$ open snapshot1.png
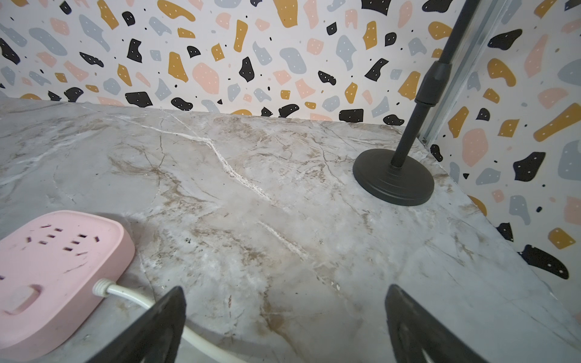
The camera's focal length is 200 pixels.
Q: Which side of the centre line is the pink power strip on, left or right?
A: Left
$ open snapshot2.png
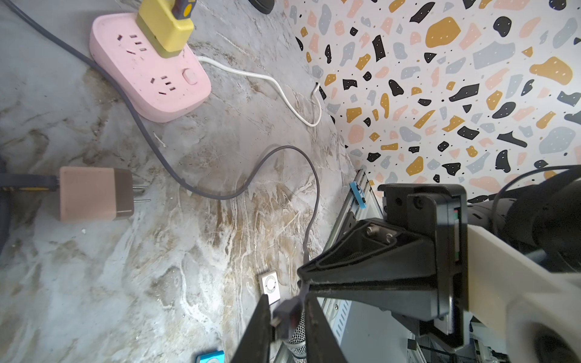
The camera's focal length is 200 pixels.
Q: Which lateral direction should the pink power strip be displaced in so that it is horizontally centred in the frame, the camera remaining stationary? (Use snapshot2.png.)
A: Right
